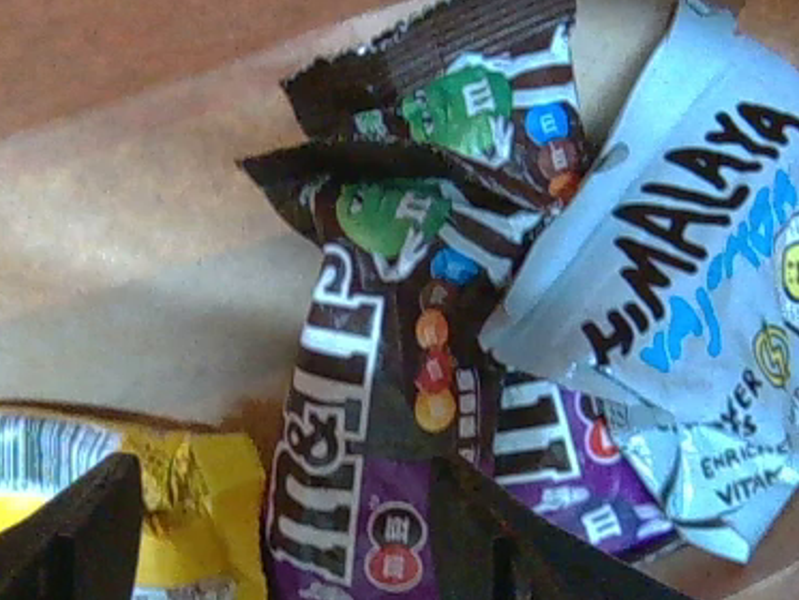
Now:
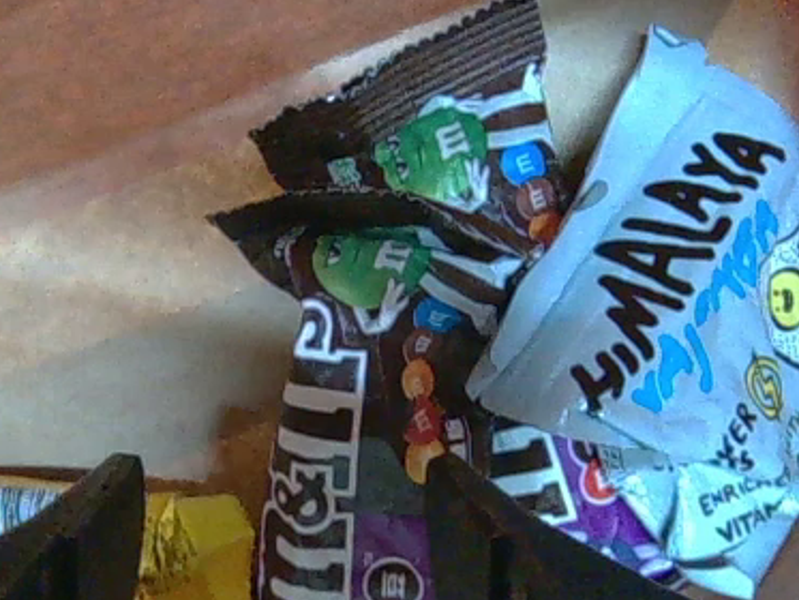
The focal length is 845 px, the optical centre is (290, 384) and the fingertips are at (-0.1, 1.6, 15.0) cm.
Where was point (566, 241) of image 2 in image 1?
[585, 200]
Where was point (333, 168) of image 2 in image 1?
[360, 120]
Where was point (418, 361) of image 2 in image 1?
[433, 311]
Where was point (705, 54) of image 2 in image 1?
[735, 24]
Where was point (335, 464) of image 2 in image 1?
[348, 407]
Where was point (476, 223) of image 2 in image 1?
[498, 178]
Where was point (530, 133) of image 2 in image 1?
[555, 94]
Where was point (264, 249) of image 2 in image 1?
[290, 196]
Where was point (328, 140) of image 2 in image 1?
[357, 92]
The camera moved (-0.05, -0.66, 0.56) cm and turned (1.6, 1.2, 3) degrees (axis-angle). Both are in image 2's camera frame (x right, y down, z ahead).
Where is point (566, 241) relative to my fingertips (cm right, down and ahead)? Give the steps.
In image 1: (585, 200)
Lens distortion: small
Corrected for the turn = (585, 200) rotated by (-1.6, -1.2, -3) degrees = (554, 211)
Shift in y = 211 - 241 = -30 px
Pixels from centre = 211 - 384 = -173 px
Depth = (focal length * move down - pixels from centre * move ahead) / shift = (845 * (-0.66) - (-173) * 0.56) / (-30) = (-557.7 - (-96.88)) / (-30) = -460.82 / (-30) = 15.4 cm
Right of the camera = (x - centre x) * depth / focal length = (566 - 290) * 15.4 / 845 = 5.0 cm
Down from the camera = (y - centre y) * depth / focal length = (241 - 384) * 15.4 / 845 = -2.6 cm
From the fingertips = (right, down, depth) - fingertips = (5.0, -2.6, 15.4) - (-0.1, 1.6, 15.0) = (5.1, -4.2, 0.4) cm
If I closed now, would that point be between the fingertips? no
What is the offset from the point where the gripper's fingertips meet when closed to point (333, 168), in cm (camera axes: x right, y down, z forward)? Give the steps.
In image 1: (360, 120)
Lens distortion: small
Corrected for the turn = (360, 120) rotated by (-1.6, -1.2, -3) degrees = (329, 143)
Shift in y = 143 - 168 = -25 px
Pixels from centre = 143 - 384 = -241 px
Depth = (focal length * move down - pixels from centre * move ahead) / shift = (845 * (-0.66) - (-241) * 0.56) / (-25) = (-557.7 - (-134.96)) / (-25) = -422.74 / (-25) = 16.9 cm
Right of the camera = (x - centre x) * depth / focal length = (333 - 290) * 16.9 / 845 = 0.9 cm
Down from the camera = (y - centre y) * depth / focal length = (168 - 384) * 16.9 / 845 = -4.3 cm
From the fingertips = (right, down, depth) - fingertips = (0.9, -4.3, 16.9) - (-0.1, 1.6, 15.0) = (1.0, -5.9, 1.9) cm
If I closed now, would that point be between the fingertips? no
